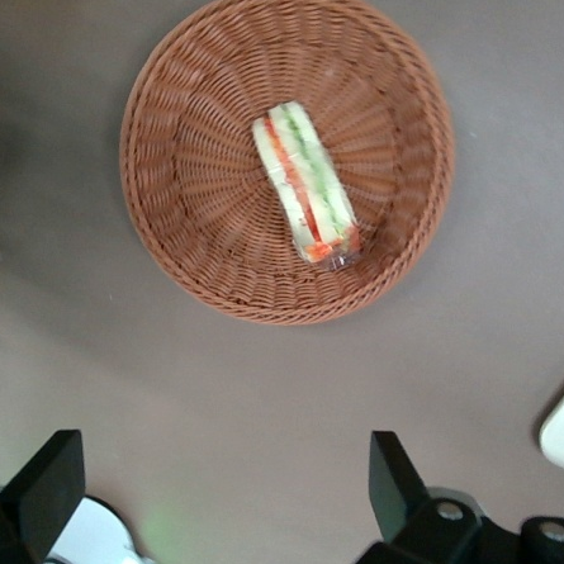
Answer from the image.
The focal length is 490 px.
TCP correction for the sandwich	Right by 4.4 cm, then up by 9.0 cm
the basket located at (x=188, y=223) lateral offset from jaws	Left by 6.6 cm
the basket forward distance from tips along the tool axis	34.7 cm
